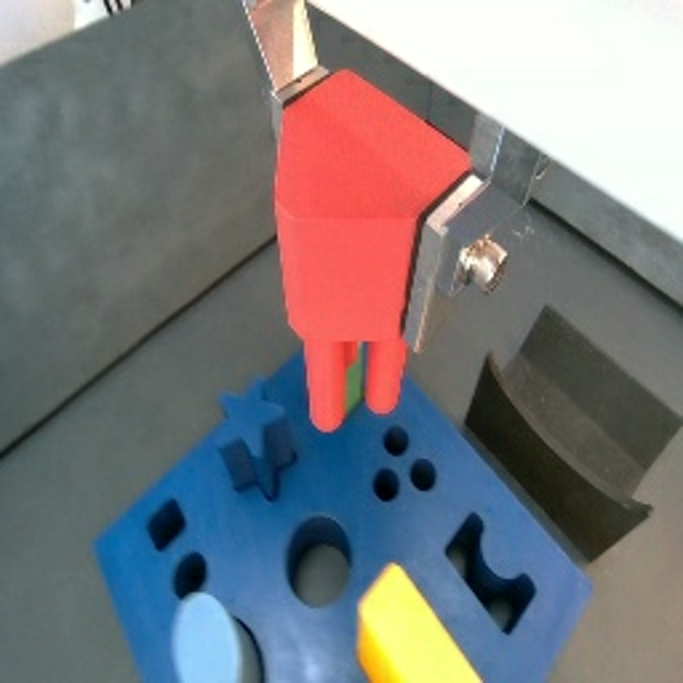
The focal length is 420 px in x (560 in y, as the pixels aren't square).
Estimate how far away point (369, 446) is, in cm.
29.9
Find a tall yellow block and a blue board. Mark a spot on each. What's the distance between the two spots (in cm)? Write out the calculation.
Tall yellow block: at (401, 638), depth ≈ 15.3 cm
Blue board: at (404, 486), depth ≈ 28.4 cm
Offset in the image plane ≈ 2.5 cm
Depth offset = 28.4 - 15.3 = 13.1 cm
Total distance = √(offset in the image plane² + depth offset²) = √(2.5² + 13.1²) = 13.3 cm
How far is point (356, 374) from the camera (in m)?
0.29
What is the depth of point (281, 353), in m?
0.40
